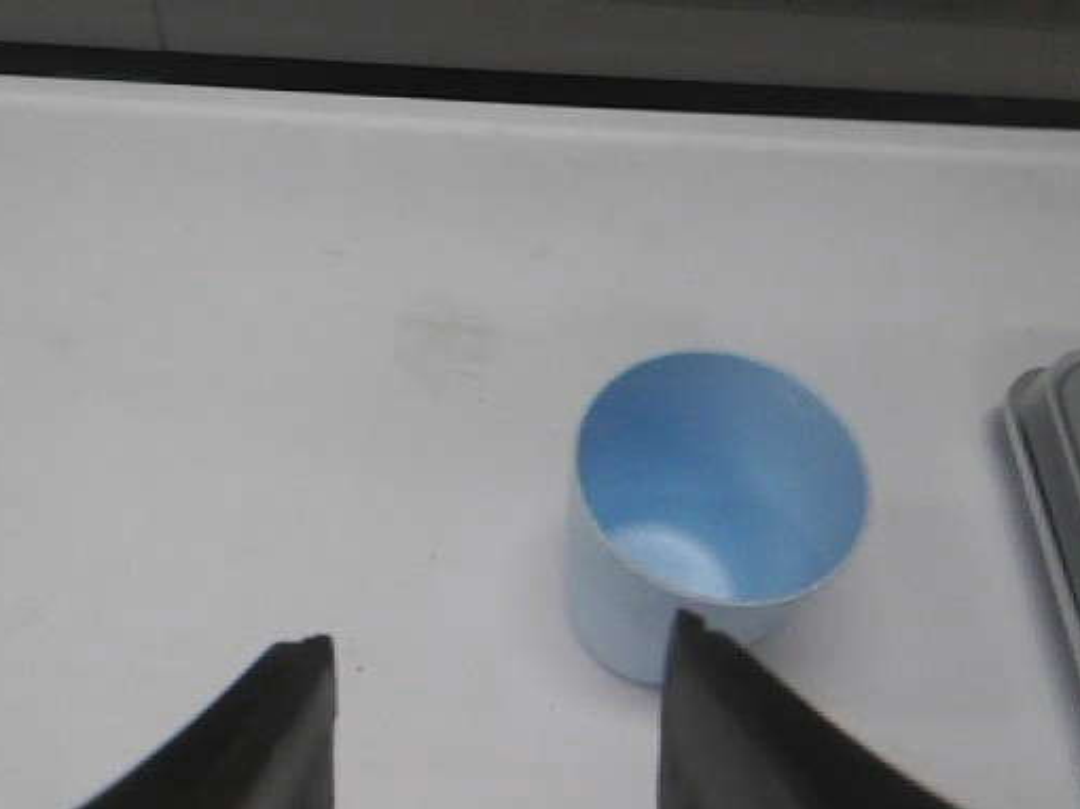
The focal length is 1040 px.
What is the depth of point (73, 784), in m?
0.286
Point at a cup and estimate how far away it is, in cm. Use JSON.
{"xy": [718, 486], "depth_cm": 32.6}
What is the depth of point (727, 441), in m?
0.313
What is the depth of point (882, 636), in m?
0.332
